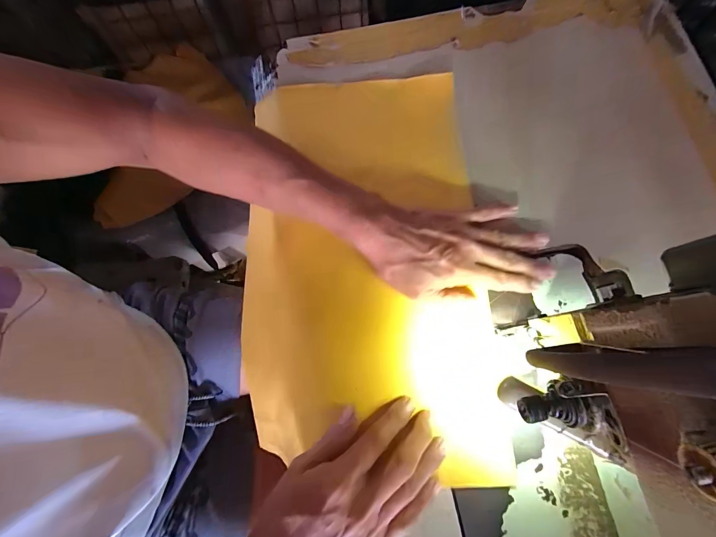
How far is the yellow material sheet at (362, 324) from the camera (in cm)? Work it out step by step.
Endpoints: (380, 80), (446, 487)
Actual size ≈ 46.4 cm
Apparent size = √((446 - 380)² + (487 - 80)²) = 412 px
Focal length ≈ 320 px
Depth = focal length · actual size / apparent size = 320 · 46.4 / 412 = 36.0 cm
